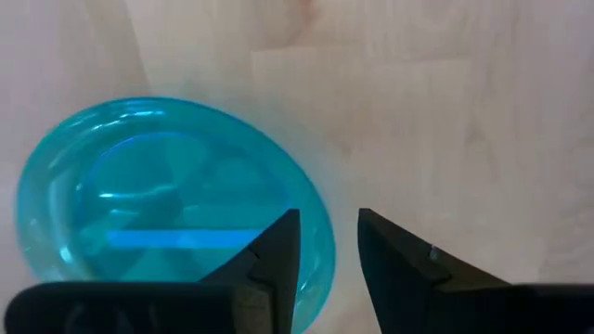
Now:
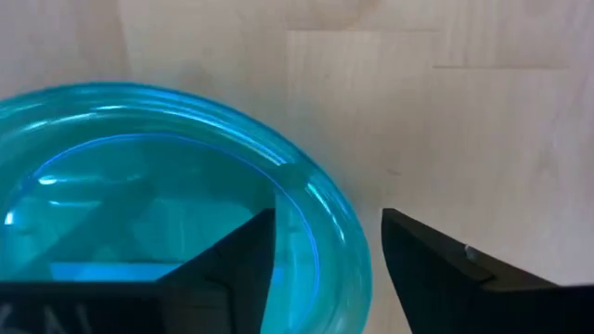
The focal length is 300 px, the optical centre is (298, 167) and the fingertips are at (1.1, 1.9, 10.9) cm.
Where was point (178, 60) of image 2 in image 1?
[180, 74]
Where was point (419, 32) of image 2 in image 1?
[346, 42]
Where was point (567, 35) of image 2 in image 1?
[465, 31]
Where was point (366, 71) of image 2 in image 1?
[311, 75]
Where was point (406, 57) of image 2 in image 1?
[339, 62]
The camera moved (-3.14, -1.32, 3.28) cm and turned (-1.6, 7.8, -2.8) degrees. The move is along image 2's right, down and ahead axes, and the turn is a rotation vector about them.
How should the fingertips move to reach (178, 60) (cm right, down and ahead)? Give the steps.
Same point in image 1: (180, 74)
Lens distortion: small
Corrected for the turn = (180, 74) rotated by (1.6, -7.8, 2.8) degrees = (134, 51)
Disparity in x = 134 - 178 = -44 px
Pixels from centre = 134 - 298 = -164 px
Depth = (focal length * move right - pixels from centre * move ahead) / disparity = (300 * (-3.14) - (-164) * 3.28) / (-44) = (-942 - (-537.92)) / (-44) = -404.08 / (-44) = 9.2 cm
Right of the camera = (x - centre x) * depth / focal length = (178 - 298) * 9.2 / 300 = -3.7 cm
Down from the camera = (y - centre y) * depth / focal length = (60 - 167) * 9.2 / 300 = -3.3 cm
Offset = (right, down, depth) - fingertips = (-3.7, -3.3, 9.2) - (1.1, 1.9, 10.9) = (-4.8, -5.2, -1.7) cm
Between the fingers? no
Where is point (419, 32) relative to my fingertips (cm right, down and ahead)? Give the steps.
Same point in image 1: (346, 42)
Lens distortion: small
Corrected for the turn = (346, 42) rotated by (1.6, -7.8, 2.8) degrees = (311, 35)
Disparity in x = 311 - 419 = -108 px
Pixels from centre = 311 - 298 = 13 px
Depth = (focal length * move right - pixels from centre * move ahead) / disparity = (300 * (-3.14) - 13 * 3.28) / (-108) = (-942 - 42.64) / (-108) = -984.64 / (-108) = 9.1 cm
Right of the camera = (x - centre x) * depth / focal length = (419 - 298) * 9.1 / 300 = 3.7 cm
Down from the camera = (y - centre y) * depth / focal length = (32 - 167) * 9.1 / 300 = -4.1 cm
Offset = (right, down, depth) - fingertips = (3.7, -4.1, 9.1) - (1.1, 1.9, 10.9) = (2.6, -6.0, -1.8) cm
Between the fingers? no
